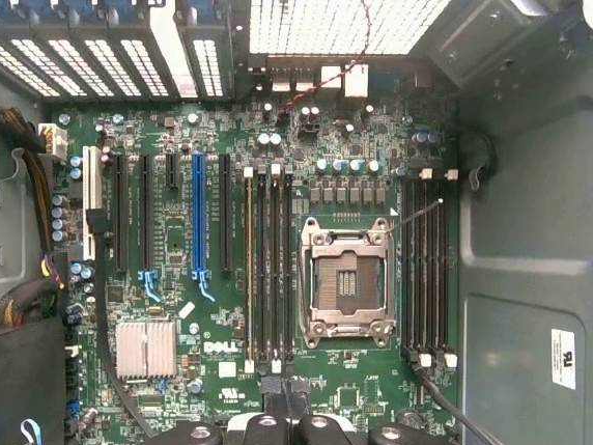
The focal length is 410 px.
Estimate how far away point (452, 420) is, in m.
0.33
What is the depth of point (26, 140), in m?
0.26
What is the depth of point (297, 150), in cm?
32.5
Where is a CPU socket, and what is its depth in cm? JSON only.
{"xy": [347, 265], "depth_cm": 32.5}
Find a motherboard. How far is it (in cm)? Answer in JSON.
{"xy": [283, 246], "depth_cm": 32.4}
